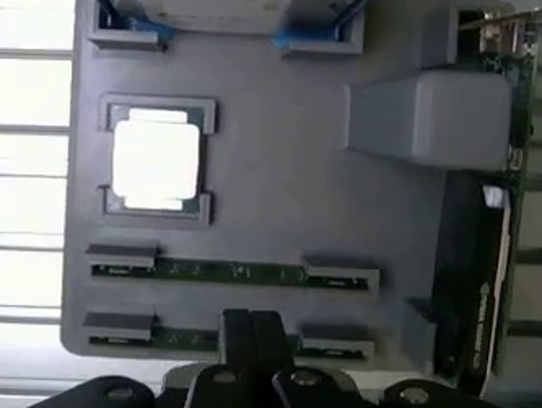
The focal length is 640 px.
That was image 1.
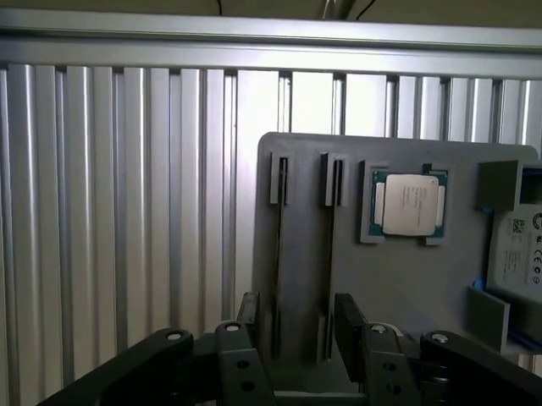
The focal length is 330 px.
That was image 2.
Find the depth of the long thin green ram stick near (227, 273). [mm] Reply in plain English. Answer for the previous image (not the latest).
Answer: 336 millimetres.
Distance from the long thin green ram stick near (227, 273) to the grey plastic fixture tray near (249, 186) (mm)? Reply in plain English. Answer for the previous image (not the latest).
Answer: Approximately 46 millimetres.
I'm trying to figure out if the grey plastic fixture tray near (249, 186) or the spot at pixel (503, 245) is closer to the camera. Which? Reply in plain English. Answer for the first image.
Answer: The spot at pixel (503, 245), by the look of it.
